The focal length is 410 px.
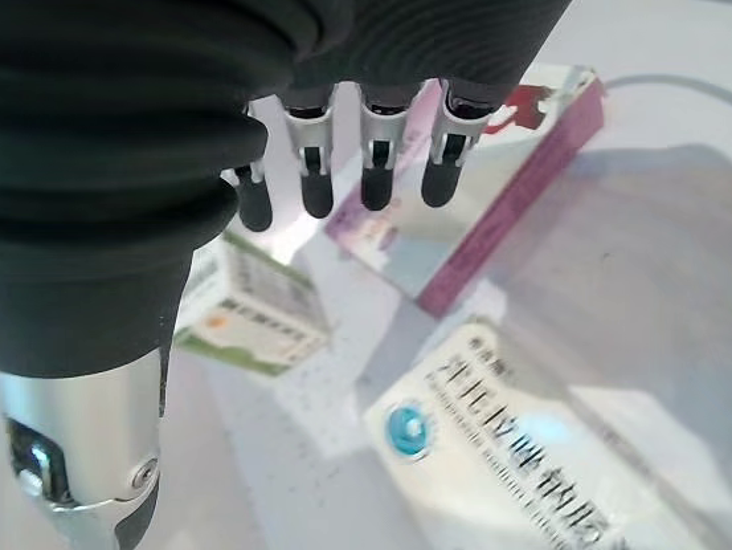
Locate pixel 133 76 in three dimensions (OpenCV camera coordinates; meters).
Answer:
(-0.027, -0.023, 0.046)

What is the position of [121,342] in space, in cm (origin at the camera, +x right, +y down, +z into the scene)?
(-3.9, 1.1, 6.2)

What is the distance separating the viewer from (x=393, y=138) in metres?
0.114

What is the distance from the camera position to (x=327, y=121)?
0.366 ft

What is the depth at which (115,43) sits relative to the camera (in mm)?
43

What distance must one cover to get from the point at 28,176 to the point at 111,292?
1.9 centimetres

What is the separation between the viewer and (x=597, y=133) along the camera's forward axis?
0.193 meters

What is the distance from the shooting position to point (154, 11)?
0.044 m

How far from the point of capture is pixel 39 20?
3.9 centimetres

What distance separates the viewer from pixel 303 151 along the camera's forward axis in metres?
0.118

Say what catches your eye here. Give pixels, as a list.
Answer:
- small white box (250, 306)
- pink box (522, 155)
- white-and-blue box (522, 488)

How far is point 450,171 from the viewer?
4.73 inches

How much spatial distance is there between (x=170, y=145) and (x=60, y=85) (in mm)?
12
